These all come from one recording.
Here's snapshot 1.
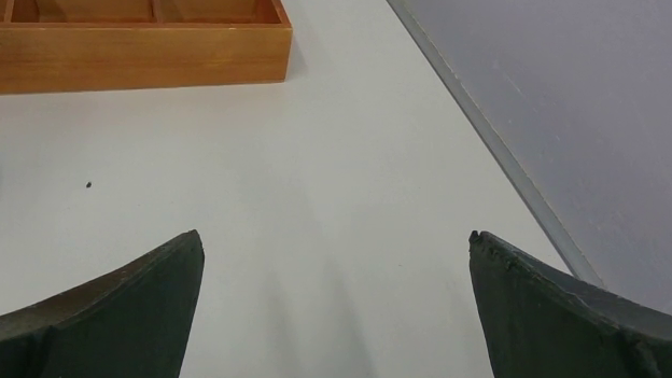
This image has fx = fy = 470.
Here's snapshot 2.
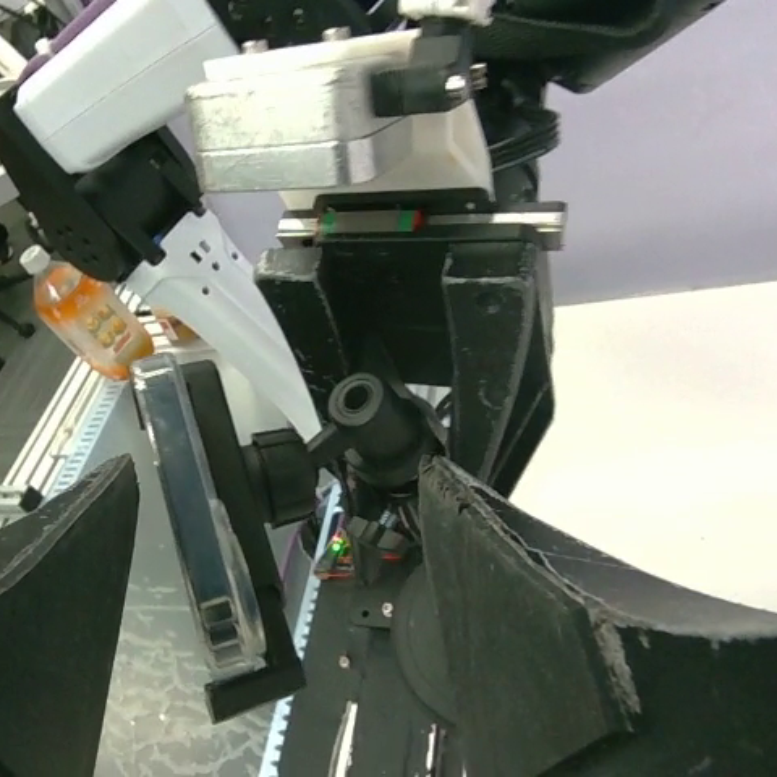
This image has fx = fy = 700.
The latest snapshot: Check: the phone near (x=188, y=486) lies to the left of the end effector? yep
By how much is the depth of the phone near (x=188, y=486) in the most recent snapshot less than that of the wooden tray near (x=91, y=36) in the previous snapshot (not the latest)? 0.132 m
